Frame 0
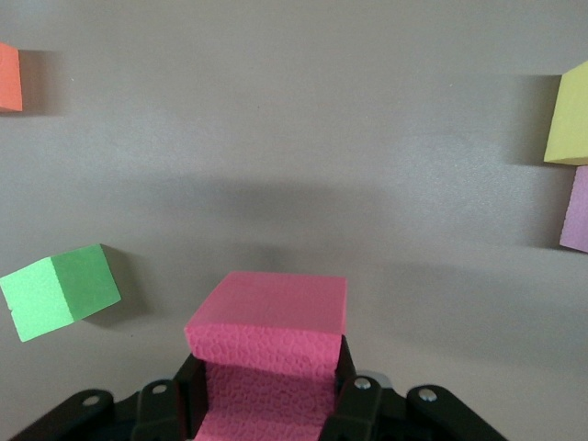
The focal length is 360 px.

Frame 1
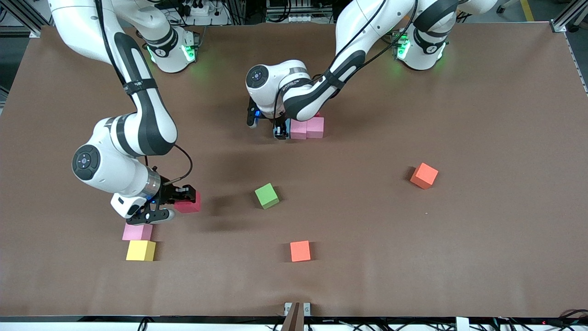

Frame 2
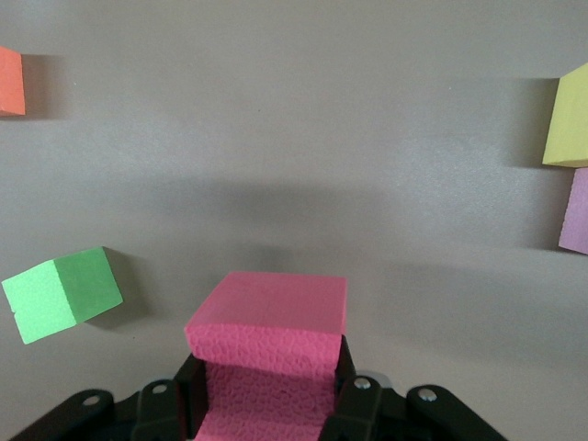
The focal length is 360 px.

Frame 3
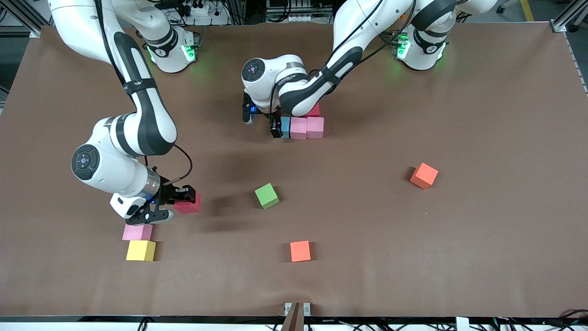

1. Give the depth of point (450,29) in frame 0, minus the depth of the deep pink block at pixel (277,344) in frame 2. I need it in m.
0.138
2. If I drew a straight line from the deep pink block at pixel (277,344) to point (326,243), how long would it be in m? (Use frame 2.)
0.181
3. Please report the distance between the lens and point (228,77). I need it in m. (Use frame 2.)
0.308
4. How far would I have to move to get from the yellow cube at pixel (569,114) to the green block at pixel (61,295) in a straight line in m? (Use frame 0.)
0.404
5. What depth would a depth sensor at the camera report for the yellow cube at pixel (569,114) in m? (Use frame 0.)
0.233
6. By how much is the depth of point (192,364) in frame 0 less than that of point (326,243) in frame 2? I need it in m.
0.173
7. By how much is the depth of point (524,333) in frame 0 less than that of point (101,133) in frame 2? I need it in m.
0.064
